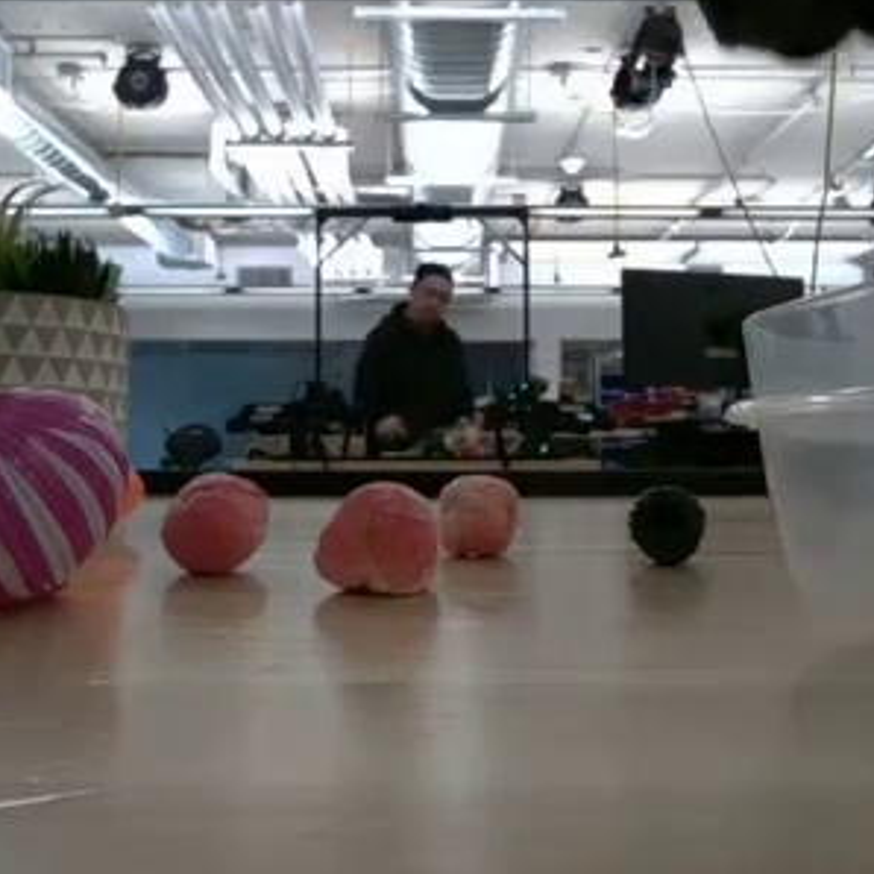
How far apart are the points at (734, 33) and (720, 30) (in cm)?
1.2
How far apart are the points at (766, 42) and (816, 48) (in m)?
0.018
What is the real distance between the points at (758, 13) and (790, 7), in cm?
0.9
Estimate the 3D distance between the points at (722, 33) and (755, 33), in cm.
1.5
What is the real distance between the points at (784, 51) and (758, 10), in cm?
2.4
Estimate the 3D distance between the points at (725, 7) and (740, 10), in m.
0.004
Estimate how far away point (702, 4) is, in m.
0.248
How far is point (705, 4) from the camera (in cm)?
24.6
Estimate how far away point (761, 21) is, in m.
0.250
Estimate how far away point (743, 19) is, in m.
0.247
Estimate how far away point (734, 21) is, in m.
0.247
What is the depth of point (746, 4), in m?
0.242
